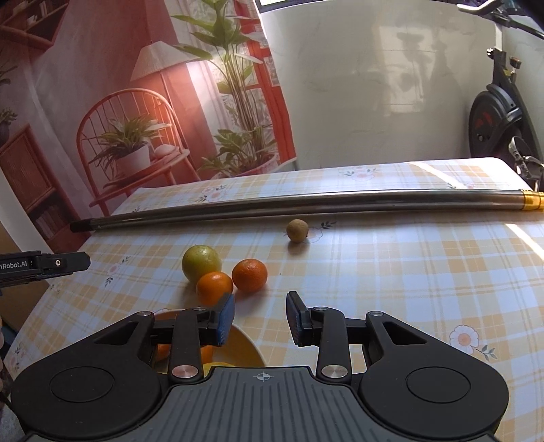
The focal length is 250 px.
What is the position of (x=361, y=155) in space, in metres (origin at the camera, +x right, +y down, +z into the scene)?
(0.572, -0.469, 1.297)

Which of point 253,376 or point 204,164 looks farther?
point 204,164

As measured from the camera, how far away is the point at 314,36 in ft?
3.06

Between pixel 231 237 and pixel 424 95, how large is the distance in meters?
1.31

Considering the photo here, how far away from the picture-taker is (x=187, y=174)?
100.3cm

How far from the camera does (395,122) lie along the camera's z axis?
1.12 m

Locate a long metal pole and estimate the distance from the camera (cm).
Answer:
(305, 202), 33.3 cm

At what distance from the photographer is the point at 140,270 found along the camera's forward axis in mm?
356

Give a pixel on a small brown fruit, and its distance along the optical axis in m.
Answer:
[297,230], 0.300 m

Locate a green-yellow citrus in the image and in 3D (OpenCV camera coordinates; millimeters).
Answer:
(201,264), at (-66, 28, 278)

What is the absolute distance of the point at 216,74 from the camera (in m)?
0.85

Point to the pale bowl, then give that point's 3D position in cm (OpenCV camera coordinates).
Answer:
(245, 350), at (-1.2, 9.1, 19.5)

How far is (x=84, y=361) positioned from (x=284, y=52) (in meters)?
1.39

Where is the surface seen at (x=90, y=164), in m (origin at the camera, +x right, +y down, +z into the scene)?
(-0.645, -0.285, 0.780)

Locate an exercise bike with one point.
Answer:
(496, 112)

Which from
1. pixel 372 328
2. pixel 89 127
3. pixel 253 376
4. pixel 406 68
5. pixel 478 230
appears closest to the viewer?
pixel 253 376

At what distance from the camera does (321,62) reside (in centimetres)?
101.8

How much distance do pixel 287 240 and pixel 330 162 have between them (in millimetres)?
1198

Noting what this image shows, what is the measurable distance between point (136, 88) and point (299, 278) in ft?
2.98

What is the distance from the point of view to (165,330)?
0.09 m

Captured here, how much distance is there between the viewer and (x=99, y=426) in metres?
0.03

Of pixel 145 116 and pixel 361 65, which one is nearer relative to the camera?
pixel 145 116
